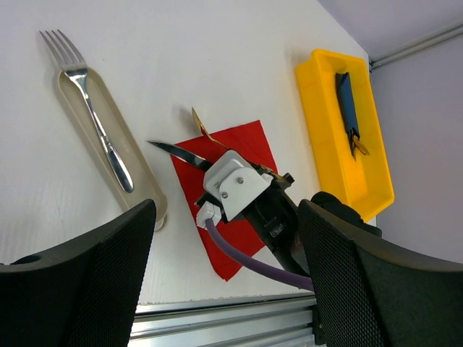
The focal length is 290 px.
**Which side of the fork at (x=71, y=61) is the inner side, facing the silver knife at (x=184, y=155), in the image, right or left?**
right

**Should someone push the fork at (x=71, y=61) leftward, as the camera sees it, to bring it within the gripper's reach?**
no

